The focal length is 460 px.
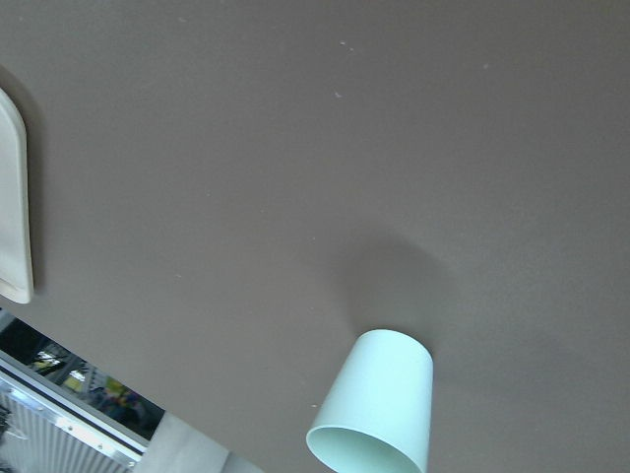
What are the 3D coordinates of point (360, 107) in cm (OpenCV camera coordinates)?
(2.2, -6.3, 22.1)

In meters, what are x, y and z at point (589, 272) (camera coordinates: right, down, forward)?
(0.139, 0.017, 0.233)

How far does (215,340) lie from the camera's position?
42.4 cm

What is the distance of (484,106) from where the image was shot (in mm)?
199

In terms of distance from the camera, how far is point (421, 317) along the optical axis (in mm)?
302

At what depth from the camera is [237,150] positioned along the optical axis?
0.266m

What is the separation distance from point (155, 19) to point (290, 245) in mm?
150

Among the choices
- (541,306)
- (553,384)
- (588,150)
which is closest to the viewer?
(588,150)

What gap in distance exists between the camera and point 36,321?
0.561 meters

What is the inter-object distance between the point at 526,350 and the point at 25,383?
113.9 centimetres

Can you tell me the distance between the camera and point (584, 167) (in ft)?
0.655

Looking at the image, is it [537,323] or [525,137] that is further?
[537,323]

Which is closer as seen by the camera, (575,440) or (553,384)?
(553,384)

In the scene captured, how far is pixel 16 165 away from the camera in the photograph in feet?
1.118

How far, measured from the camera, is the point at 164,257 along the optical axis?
36.6 centimetres

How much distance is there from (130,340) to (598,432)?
434 mm

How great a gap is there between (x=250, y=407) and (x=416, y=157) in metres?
0.367

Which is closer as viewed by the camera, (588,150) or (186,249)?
(588,150)

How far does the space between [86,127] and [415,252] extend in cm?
22.8

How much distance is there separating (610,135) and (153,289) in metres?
0.354

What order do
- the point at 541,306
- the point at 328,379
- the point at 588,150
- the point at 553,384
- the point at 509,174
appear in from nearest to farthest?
the point at 588,150
the point at 509,174
the point at 541,306
the point at 553,384
the point at 328,379

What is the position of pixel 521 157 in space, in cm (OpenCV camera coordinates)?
(9.3, -3.7, 20.8)

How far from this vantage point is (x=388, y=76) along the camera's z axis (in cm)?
20.6
